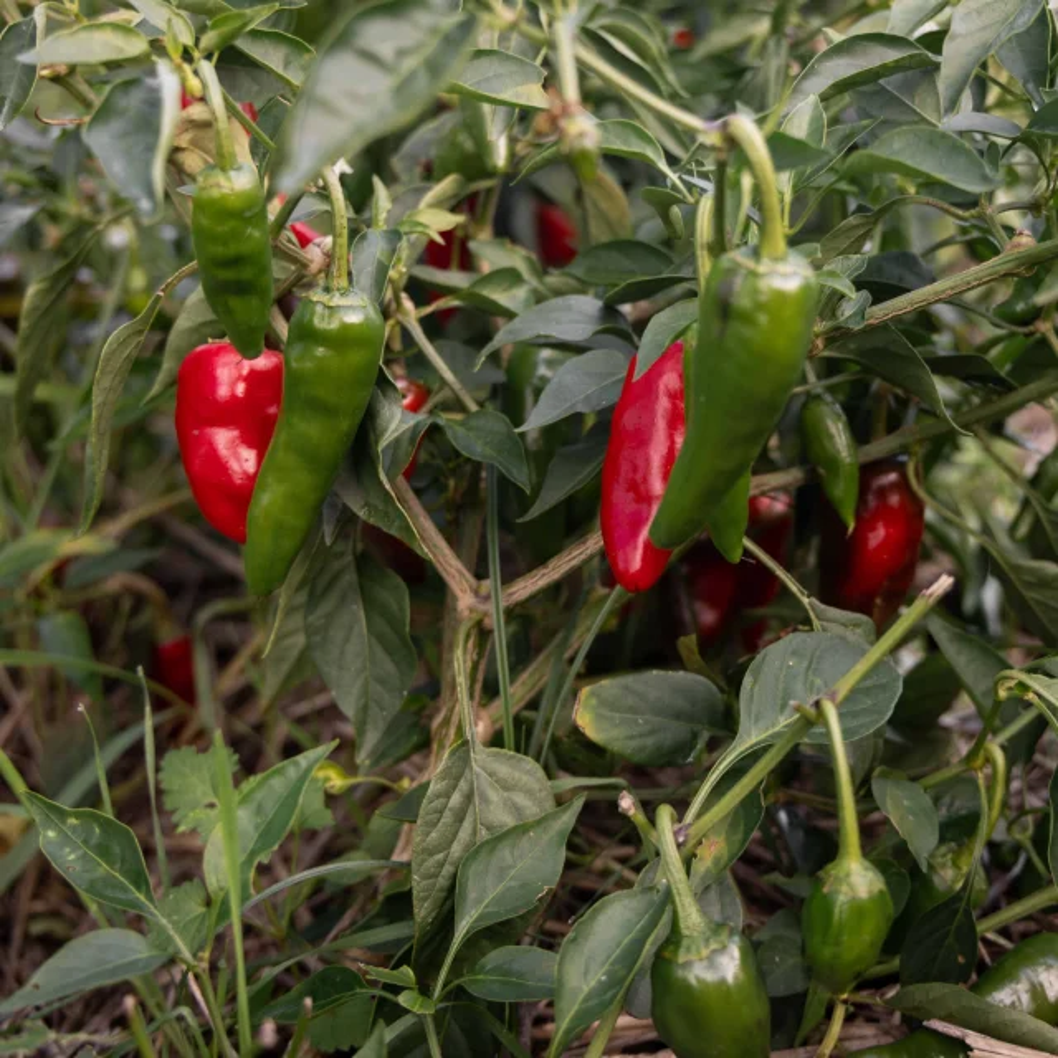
Q: How much depth separates the curved green pepper at (311, 425) from the surface at (1012, 572)? Tell me briefly.
A: Just about 11.3 centimetres.
Q: How much depth separates the hanging pepper at (739, 361) from the green leaf at (109, 399)? Tell me briefly.
A: Just about 14.6 centimetres.
Q: What's the camera's distance to the red chili pepper at (640, 468)? Answer in a sentence.
A: It's 64.7 centimetres away.
Q: which is nearer, the surface at (599, 200) or the dark green leaf at (361, 642)
Answer in a sentence.
A: The dark green leaf at (361, 642) is in front.
Q: Tell me the distance from the viewpoint to the surface at (979, 655). Tell me briefly.
A: 69.8 centimetres.
Q: How far into the scene is the surface at (1050, 68), counting from the camera? Tell me briefly.
A: Roughly 66.7 centimetres.
Q: What's the length of the vector from the curved green pepper at (311, 425) to the red chili pepper at (640, 468)? Tell me briefly.
A: approx 12.2 centimetres
